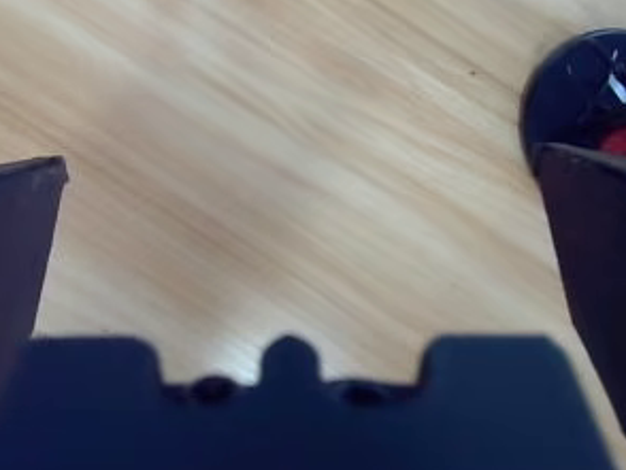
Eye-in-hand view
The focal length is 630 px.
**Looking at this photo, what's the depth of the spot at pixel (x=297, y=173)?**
30.4 centimetres

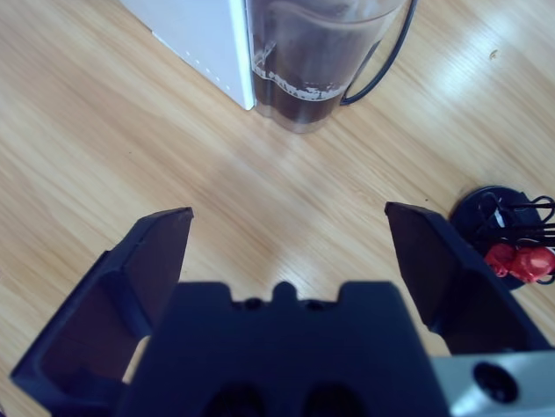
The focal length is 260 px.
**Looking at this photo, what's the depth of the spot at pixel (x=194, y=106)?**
26.6 centimetres

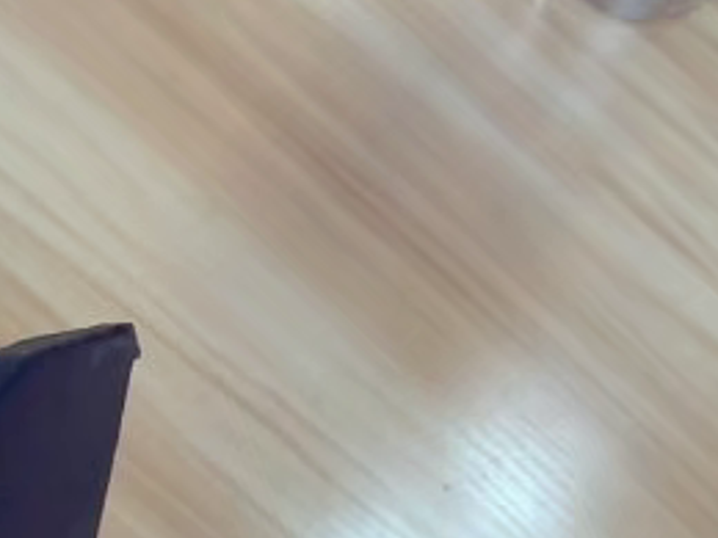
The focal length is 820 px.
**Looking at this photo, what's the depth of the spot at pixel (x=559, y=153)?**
29.7 centimetres

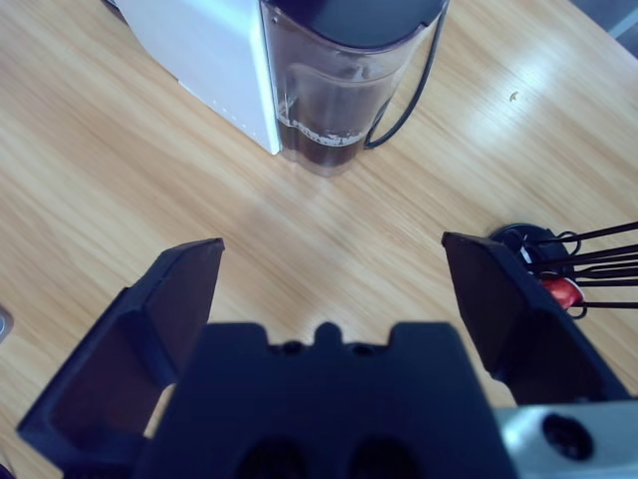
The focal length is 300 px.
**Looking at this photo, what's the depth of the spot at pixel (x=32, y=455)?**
24.4 centimetres

